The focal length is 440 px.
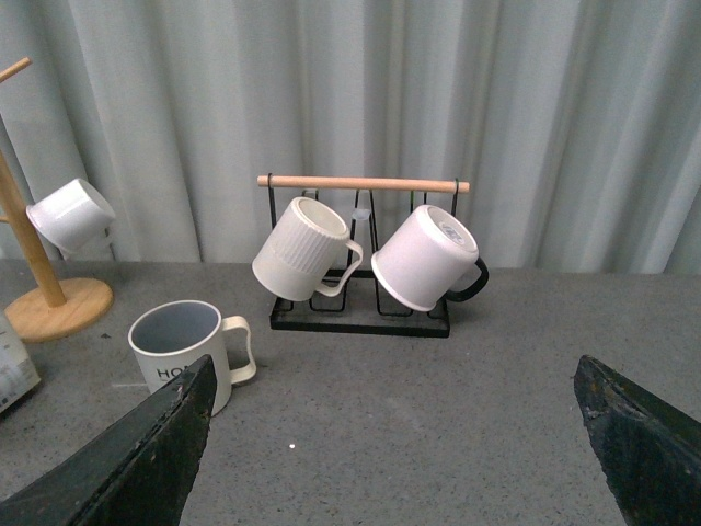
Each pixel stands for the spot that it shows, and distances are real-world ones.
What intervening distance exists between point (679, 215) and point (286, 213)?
1.875ft

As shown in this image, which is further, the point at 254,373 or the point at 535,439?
the point at 254,373

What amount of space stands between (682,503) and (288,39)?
0.596 meters

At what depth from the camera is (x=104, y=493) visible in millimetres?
61

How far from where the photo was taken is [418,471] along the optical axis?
15.10 inches

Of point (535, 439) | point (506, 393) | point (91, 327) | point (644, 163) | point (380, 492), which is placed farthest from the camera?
point (644, 163)

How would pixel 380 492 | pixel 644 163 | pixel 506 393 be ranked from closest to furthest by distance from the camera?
pixel 380 492, pixel 506 393, pixel 644 163

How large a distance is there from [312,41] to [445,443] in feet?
1.635

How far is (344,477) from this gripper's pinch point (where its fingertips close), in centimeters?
32.1

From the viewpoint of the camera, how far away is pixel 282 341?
53.6 centimetres

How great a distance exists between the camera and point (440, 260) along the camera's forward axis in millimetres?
451

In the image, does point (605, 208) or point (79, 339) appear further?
point (605, 208)

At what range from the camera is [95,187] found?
2.157 ft

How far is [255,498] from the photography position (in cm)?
36.1

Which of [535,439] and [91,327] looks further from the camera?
[91,327]

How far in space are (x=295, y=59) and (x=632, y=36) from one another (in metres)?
0.427

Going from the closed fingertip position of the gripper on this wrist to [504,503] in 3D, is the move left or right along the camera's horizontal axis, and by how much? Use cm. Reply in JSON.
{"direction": "right", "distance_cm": 11.9}

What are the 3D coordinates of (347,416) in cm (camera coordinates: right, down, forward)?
(-0.3, 14.9, 43.6)

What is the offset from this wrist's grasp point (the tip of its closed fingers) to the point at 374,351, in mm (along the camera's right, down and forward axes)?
(19, 76, 420)

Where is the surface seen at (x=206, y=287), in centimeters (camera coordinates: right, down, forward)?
(-21.2, 2.8, 63.8)

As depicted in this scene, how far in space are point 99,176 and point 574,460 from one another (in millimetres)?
706

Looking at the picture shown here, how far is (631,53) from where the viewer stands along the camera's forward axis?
1.798 ft

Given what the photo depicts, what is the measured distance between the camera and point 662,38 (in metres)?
0.521

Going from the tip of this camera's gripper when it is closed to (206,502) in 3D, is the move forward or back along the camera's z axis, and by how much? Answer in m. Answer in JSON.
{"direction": "forward", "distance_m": 0.258}

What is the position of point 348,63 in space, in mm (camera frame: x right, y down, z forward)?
(-3, -258, 546)

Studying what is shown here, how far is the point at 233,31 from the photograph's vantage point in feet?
1.730

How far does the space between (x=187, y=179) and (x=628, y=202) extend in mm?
661
